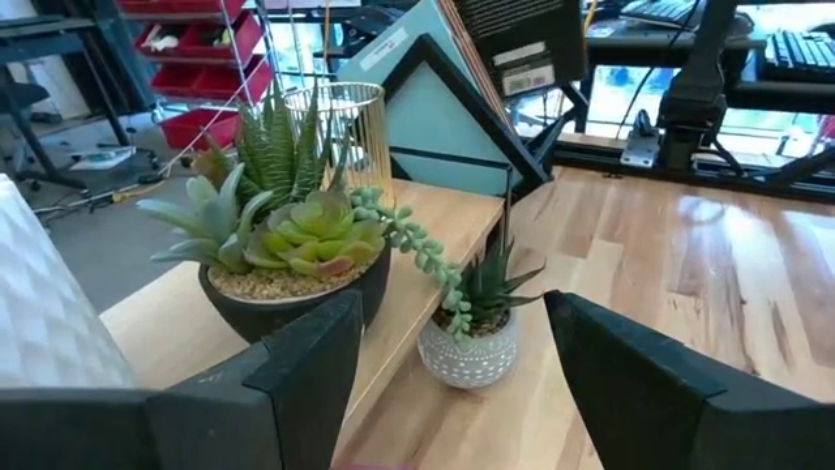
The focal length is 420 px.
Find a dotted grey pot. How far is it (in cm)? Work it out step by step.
Position in the image: (467, 366)
Edges: (421, 357), (516, 347)
Size in pixels = √((516 − 421)² + (357 − 347)²) = 96 px
Real size ≈ 8.8 cm
Depth = focal length × real size / size in pixels = 420 × 8.8 / 96 = 38.5 cm
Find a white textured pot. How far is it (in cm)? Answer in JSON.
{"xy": [59, 350], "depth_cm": 16.3}
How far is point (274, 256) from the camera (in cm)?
20.5
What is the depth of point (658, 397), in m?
0.067
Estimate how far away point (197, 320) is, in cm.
26.8
